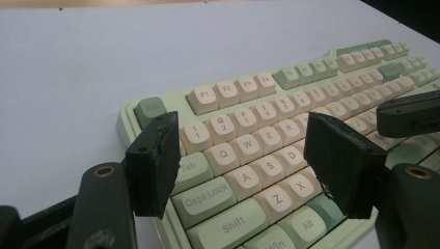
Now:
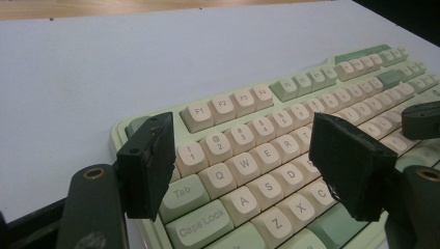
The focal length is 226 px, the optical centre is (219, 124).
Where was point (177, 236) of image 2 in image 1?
[183, 205]
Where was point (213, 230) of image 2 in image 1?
[217, 202]
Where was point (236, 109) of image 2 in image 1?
[239, 94]
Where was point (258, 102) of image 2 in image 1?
[261, 88]
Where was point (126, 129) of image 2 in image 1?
[134, 109]
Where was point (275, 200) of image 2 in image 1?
[276, 179]
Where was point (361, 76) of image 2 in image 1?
[362, 68]
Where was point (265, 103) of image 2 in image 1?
[268, 89]
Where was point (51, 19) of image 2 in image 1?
[60, 9]
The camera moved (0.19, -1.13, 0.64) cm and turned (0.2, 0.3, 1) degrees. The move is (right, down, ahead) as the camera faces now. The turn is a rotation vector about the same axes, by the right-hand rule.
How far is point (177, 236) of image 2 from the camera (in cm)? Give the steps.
Match in image 1: (183, 205)
Lens distortion: small
Without the rotation = (183, 205) rotated by (-0.2, -0.3, -1) degrees = (183, 207)
Disparity in y = 207 - 236 = -29 px
Pixels from centre = 207 - 124 = 83 px
Depth = (focal length · move down - pixels from centre · move ahead) / disparity = (226 · (-1.13) - 83 · 0.64) / (-29) = (-255.38 - 53.12) / (-29) = -308.5 / (-29) = 10.6 cm
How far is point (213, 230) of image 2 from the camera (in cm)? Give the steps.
Match in image 1: (217, 202)
Lens distortion: small
Without the rotation = (217, 202) rotated by (-0.2, -0.3, -1) degrees = (217, 203)
Disparity in y = 203 - 230 = -27 px
Pixels from centre = 203 - 124 = 79 px
Depth = (focal length · move down - pixels from centre · move ahead) / disparity = (226 · (-1.13) - 79 · 0.64) / (-27) = (-255.38 - 50.56) / (-27) = -305.94 / (-27) = 11.3 cm
